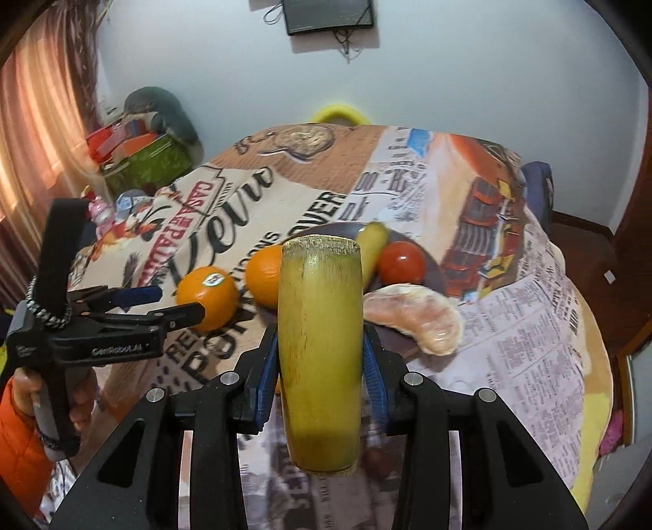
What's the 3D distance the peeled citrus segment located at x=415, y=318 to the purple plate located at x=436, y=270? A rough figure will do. Approximately 8 centimetres.
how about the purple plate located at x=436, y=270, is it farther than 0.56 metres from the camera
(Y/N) N
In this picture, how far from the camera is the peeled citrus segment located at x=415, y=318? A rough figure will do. Close to 19 centimetres.
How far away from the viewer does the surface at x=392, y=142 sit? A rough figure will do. Maybe 45 centimetres.
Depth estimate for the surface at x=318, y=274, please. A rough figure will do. 10 centimetres or so.
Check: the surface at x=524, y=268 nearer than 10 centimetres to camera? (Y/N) N
